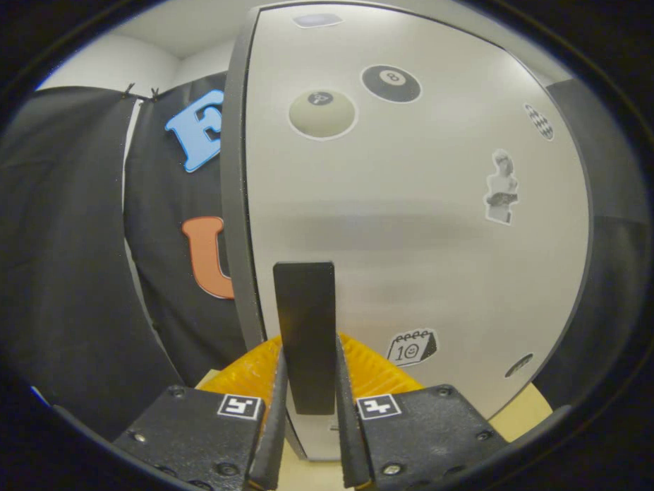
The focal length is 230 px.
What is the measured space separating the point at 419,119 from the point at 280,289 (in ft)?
0.509

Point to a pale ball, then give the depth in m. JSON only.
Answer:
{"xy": [322, 115], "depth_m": 0.132}

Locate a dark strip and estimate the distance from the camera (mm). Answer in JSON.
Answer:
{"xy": [305, 329], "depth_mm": 119}

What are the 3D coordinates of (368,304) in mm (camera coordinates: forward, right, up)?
(151, 29, -46)

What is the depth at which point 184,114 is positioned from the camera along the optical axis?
2.203ft

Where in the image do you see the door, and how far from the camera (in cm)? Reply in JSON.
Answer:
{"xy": [415, 224], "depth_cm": 14.1}

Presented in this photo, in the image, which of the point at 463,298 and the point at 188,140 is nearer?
the point at 463,298

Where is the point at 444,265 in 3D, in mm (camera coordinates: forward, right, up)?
(144, 81, -15)

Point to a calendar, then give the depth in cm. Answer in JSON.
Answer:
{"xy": [412, 347], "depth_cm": 15.5}

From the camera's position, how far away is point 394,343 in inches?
6.11

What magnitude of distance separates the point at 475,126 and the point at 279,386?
0.222 metres

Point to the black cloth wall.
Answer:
(61,258)

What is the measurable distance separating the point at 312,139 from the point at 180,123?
94.4cm

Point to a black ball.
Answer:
(391, 83)

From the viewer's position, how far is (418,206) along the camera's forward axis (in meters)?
0.139

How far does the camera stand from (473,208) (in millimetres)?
136

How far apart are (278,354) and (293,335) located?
15mm

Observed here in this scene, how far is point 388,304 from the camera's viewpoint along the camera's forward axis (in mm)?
150

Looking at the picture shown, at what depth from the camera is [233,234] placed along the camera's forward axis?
0.147 m

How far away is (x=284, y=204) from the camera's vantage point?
143 millimetres

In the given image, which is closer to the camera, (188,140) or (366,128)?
(366,128)

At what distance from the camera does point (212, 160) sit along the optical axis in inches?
28.84
